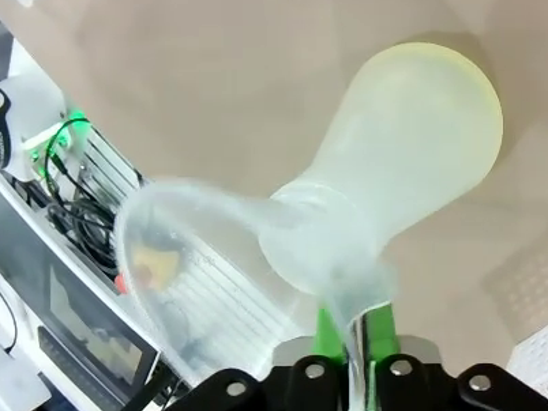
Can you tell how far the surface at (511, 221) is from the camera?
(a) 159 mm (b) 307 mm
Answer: b
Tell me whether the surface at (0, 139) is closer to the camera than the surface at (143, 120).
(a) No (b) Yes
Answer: a
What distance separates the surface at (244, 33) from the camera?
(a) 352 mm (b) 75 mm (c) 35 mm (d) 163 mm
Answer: a
